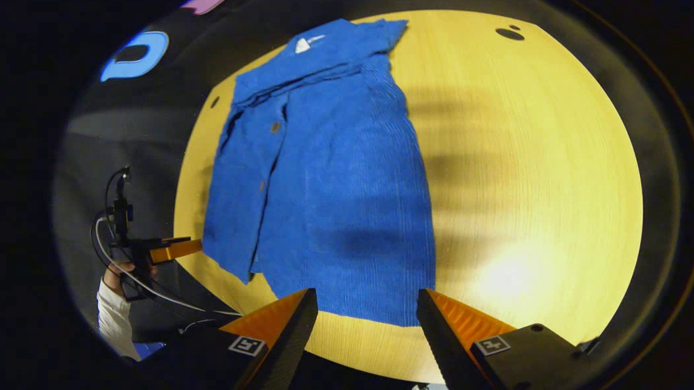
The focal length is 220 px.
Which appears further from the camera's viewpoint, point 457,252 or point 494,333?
point 457,252

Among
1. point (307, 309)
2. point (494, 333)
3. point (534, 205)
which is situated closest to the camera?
point (494, 333)

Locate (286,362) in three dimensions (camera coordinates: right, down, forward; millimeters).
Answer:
(-29, 83, 63)

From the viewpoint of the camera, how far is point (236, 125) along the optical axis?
420 mm

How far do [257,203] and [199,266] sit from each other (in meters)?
0.33

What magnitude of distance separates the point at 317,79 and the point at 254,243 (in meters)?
0.32

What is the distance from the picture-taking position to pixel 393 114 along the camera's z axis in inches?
8.74

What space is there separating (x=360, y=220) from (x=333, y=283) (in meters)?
0.09

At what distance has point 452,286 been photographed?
0.17 meters

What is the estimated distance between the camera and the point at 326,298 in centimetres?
22.6

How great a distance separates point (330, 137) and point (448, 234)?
19.3cm

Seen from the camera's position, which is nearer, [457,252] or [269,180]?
[457,252]

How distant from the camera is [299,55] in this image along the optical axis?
362mm

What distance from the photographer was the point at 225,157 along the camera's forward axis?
0.41 meters

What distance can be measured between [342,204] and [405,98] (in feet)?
0.55

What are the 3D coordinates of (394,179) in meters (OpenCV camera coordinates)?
(0.048, -0.018, 0.212)

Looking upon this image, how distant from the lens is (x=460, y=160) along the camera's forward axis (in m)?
0.19

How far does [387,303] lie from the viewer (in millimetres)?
186

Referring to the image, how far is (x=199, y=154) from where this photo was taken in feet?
1.75

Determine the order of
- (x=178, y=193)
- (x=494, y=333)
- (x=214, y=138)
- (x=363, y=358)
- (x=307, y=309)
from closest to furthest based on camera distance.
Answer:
(x=494, y=333)
(x=307, y=309)
(x=363, y=358)
(x=214, y=138)
(x=178, y=193)

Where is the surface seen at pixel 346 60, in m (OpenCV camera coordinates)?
(-0.005, -0.252, 0.279)

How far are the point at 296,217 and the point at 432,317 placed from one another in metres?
0.22
